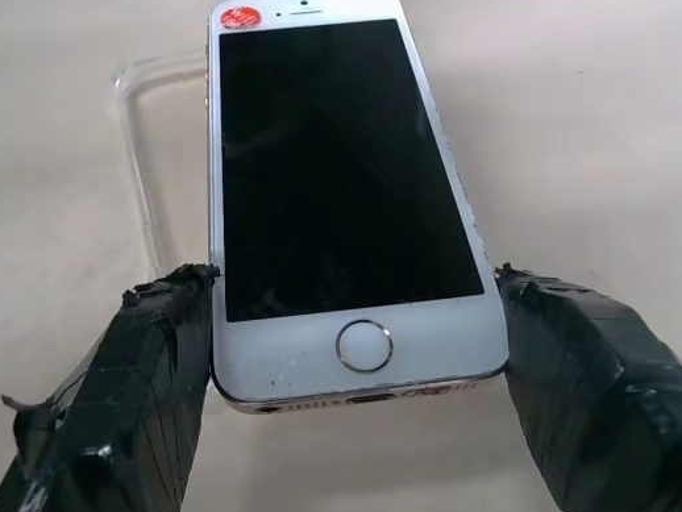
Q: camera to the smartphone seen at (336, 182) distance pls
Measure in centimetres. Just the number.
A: 11.4
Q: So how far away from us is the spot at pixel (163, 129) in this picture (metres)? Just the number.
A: 0.167
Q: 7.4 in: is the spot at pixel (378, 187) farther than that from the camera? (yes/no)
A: no
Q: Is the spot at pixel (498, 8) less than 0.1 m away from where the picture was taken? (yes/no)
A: no
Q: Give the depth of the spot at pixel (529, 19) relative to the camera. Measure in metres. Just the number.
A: 0.199
